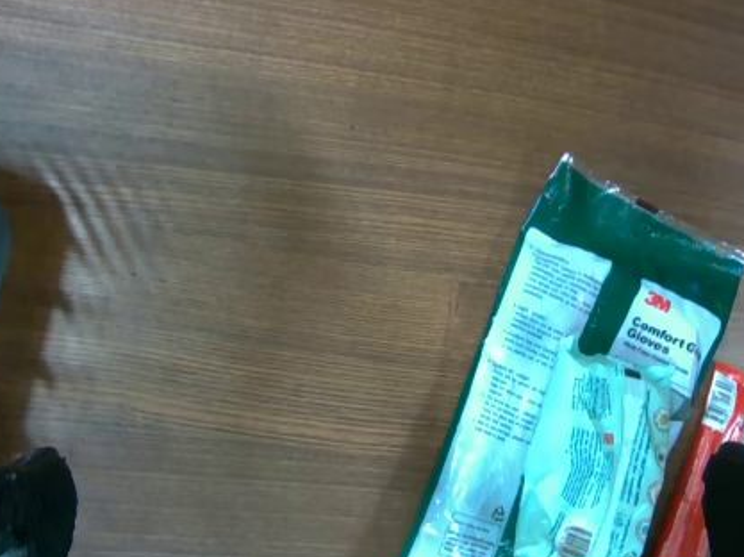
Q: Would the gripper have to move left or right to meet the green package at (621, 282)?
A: I'm going with right.
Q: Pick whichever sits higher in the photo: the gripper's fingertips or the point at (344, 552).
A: In the photo, the gripper's fingertips appear higher than the point at (344, 552).
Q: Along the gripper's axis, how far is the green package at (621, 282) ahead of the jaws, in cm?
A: 21.9 centimetres forward.
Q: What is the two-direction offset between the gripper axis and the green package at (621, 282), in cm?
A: Shift 12.3 centimetres right and 7.5 centimetres down.
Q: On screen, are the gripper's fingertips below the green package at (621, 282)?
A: Yes.
